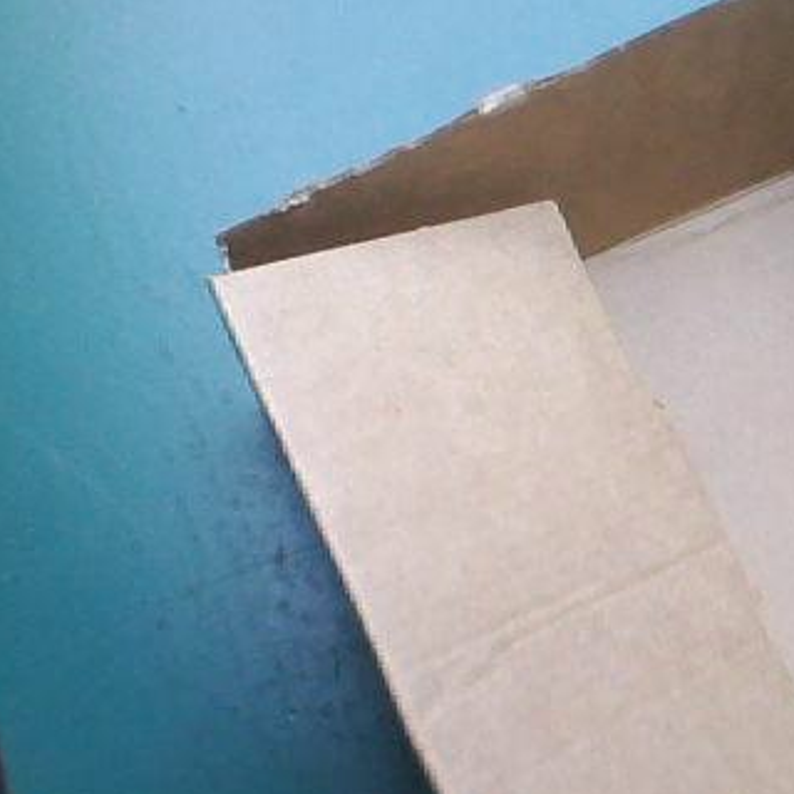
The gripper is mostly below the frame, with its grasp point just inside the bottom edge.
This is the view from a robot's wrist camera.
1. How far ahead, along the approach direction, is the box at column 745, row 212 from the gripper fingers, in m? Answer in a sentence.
The forward distance from the fingertips along the tool axis to the box at column 745, row 212 is 0.283 m.
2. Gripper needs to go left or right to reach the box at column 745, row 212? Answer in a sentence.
Aligning the TCP with the box at column 745, row 212 requires a shift to the right.
